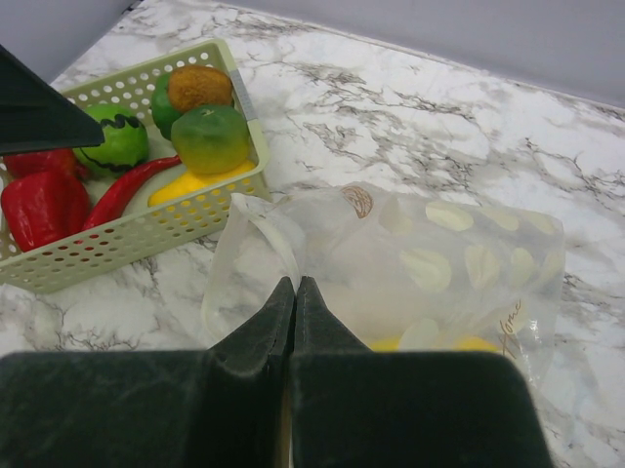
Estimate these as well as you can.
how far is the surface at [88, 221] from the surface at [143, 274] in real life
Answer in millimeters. That's roughly 78 millimeters.
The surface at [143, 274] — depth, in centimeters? 40.6 centimeters from the camera.
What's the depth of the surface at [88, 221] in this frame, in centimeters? It's roughly 39.8 centimeters from the lens.
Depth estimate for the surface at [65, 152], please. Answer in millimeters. 425 millimeters.
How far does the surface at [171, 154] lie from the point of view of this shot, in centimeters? Roughly 47.1 centimeters from the viewpoint.
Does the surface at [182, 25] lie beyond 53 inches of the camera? Nope.
